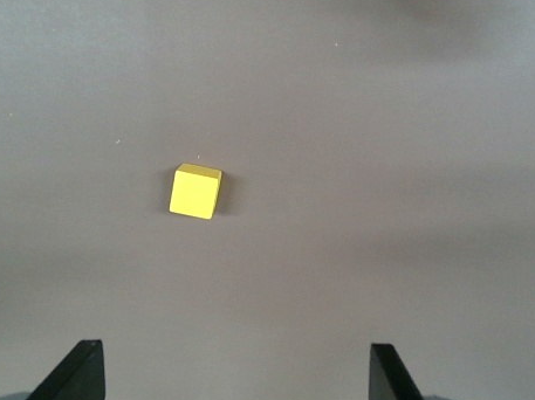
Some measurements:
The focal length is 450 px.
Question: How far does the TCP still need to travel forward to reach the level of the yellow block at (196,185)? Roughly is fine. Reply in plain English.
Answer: 357 mm in the pointing direction.

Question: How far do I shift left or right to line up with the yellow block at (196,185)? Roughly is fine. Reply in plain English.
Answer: About 71 mm to the left.

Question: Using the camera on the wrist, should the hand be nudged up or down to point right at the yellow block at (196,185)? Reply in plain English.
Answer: In the picture, up.

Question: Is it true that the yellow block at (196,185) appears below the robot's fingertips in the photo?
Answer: No.

